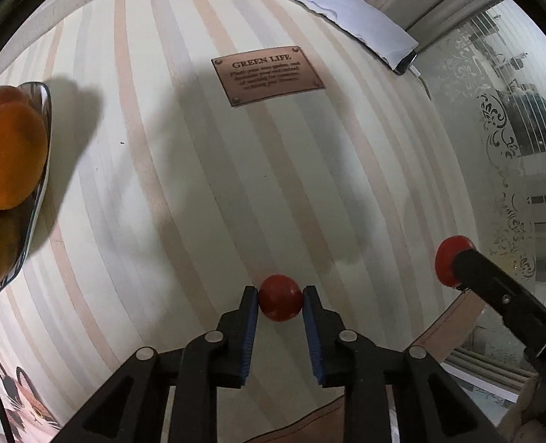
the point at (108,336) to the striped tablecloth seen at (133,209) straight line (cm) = 8.8
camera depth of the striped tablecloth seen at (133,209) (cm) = 12.3
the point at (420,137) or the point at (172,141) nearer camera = point at (172,141)
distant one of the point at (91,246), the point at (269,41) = point at (269,41)
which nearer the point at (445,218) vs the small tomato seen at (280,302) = small tomato seen at (280,302)
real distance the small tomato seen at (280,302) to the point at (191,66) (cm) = 17.2
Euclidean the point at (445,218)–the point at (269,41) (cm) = 22.6
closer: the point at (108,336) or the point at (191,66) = point at (108,336)
